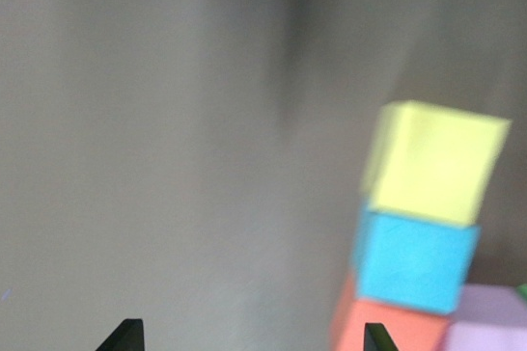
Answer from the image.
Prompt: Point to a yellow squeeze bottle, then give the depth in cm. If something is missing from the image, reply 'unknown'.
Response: unknown

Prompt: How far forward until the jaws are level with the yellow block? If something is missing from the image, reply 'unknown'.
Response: 5.5 cm

